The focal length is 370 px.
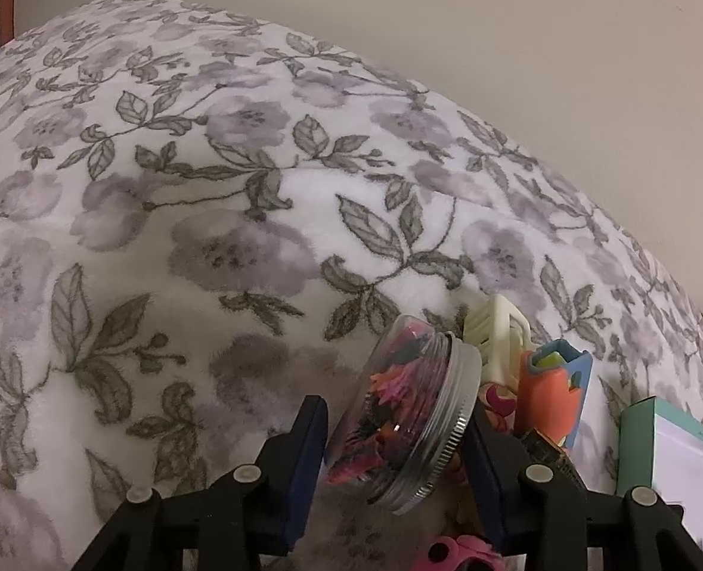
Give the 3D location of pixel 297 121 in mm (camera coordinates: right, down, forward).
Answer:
(-42, -124, 256)

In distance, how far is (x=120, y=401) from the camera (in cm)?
12.9

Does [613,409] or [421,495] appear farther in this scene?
[613,409]

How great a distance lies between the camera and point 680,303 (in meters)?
0.305

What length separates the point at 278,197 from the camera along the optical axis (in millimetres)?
210

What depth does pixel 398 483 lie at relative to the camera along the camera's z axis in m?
0.094

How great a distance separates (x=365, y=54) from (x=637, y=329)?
399 millimetres

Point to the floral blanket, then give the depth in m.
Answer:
(152,201), 0.186 m

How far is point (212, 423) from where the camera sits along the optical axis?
13.7 cm

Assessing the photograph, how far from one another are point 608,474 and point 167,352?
263 mm

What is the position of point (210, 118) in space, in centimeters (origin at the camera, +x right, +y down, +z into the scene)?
(-10.5, -12.3, 23.5)

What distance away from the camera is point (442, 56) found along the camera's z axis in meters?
0.329

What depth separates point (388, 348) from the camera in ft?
0.397

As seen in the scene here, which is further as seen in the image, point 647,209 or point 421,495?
point 647,209

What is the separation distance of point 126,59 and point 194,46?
72 mm

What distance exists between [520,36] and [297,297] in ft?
1.099

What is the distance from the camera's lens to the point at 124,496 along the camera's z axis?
0.109 metres

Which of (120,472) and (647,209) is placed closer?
(120,472)
